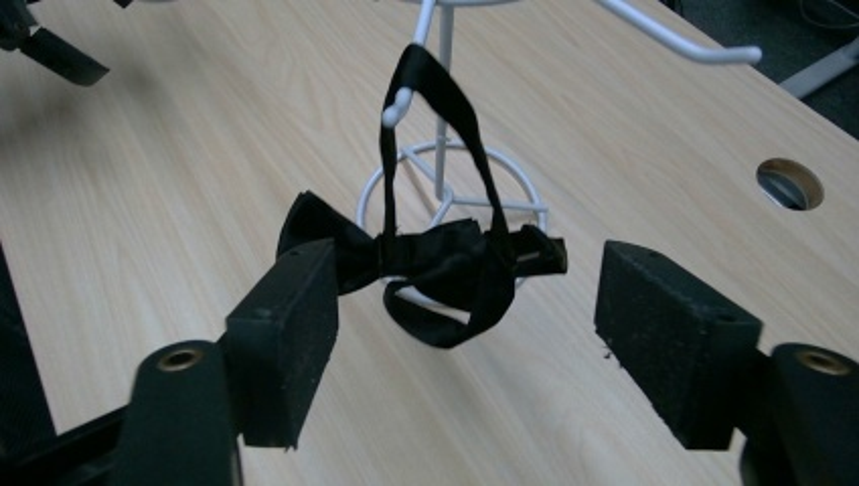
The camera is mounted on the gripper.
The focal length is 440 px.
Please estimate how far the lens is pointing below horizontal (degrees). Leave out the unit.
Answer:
64
